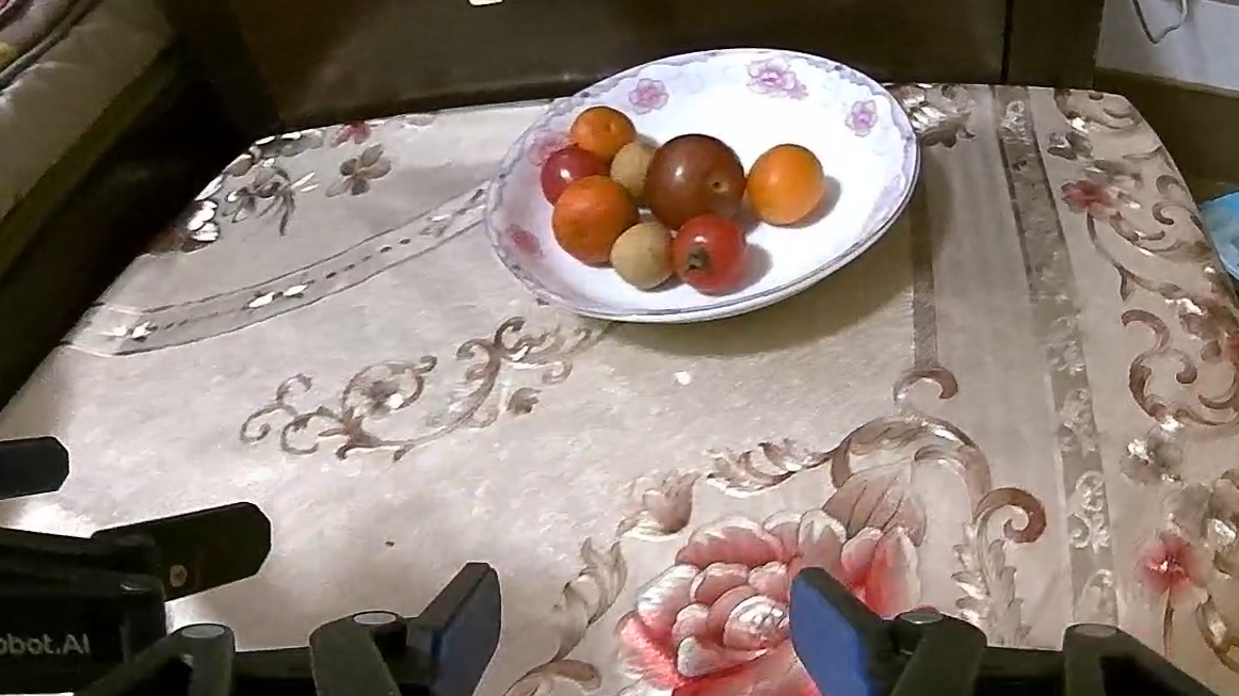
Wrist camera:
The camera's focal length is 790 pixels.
To pick up the dark round fruit at <695, 176>, how wide is it across?
=> A gripper closing on the dark round fruit at <695, 176> needs an opening of about 4.1 cm.
Ranking the white flowered bowl at <754, 99> and the dark round fruit at <695, 176> by distance from the camera, which comes out farther?
=> Ranking the white flowered bowl at <754, 99> and the dark round fruit at <695, 176> by depth, the farther comes out as the white flowered bowl.
